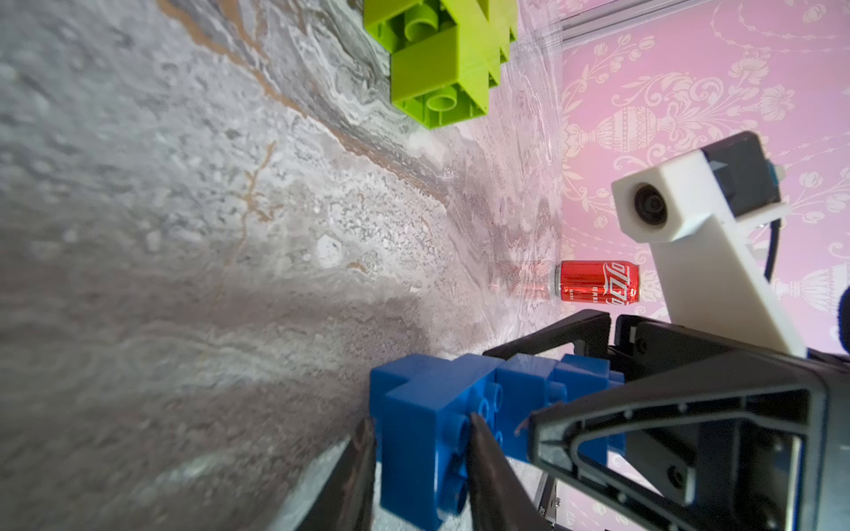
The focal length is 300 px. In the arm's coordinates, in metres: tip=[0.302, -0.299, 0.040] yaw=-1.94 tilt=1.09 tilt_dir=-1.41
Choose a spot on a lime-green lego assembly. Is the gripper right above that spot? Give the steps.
Lime-green lego assembly: at (446, 41)
Going straight down, the gripper lands at: (422, 429)
Gap right in the image ≈ 0.018 m
Gap up in the image ≈ 0.126 m
Image right, in the arm's axes = (cos(yaw), sin(yaw)) = (cos(-1.94), sin(-1.94)) = (-0.361, -0.933)
Image up, in the arm's axes = (-sin(yaw), cos(yaw)) = (0.933, -0.361)
Move = gap right * image right + gap up * image up = 0.018 * (-0.361, -0.933) + 0.126 * (0.933, -0.361) = (0.111, -0.062) m
Target = tip + move = (0.302, -0.299) + (0.111, -0.062) = (0.413, -0.361) m
Distance to move = sqrt(0.111^2 + (-0.062)^2) = 0.127 m
Lined up (within 0.02 m)? 0.127 >= 0.02, so no
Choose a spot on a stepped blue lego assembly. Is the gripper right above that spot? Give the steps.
Stepped blue lego assembly: at (426, 391)
Going straight down, the gripper lands at: (422, 429)
Gap right in the image ≈ 0.000 m
Gap up in the image ≈ 0.012 m
Image right, in the arm's axes = (cos(yaw), sin(yaw)) = (cos(-1.94), sin(-1.94)) = (-0.361, -0.933)
Image up, in the arm's axes = (-sin(yaw), cos(yaw)) = (0.933, -0.361)
Move = gap right * image right + gap up * image up = 0.000 * (-0.361, -0.933) + 0.012 * (0.933, -0.361) = (0.011, -0.004) m
Target = tip + move = (0.302, -0.299) + (0.011, -0.004) = (0.313, -0.303) m
Distance to move = sqrt(0.011^2 + (-0.004)^2) = 0.012 m
Lined up (within 0.02 m)? 0.012 < 0.02, so yes
